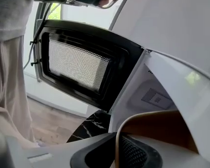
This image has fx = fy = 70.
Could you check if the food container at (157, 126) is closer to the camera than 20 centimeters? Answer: yes
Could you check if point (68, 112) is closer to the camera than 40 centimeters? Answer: no
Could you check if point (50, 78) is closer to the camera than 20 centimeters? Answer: no
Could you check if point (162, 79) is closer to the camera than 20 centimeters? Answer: yes
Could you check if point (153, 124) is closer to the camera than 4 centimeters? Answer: no
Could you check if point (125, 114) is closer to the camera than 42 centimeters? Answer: yes
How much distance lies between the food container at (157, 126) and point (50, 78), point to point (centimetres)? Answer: 33.9 centimeters
